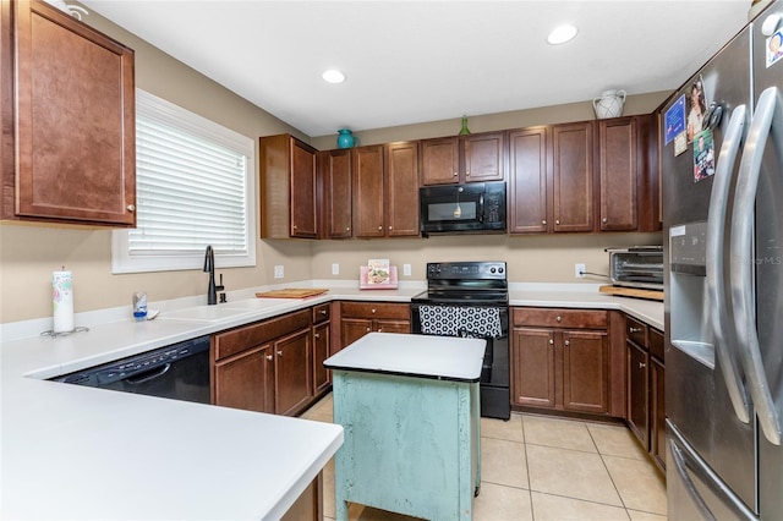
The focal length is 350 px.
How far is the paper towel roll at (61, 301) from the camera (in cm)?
160.0
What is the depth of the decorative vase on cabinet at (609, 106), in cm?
274.6
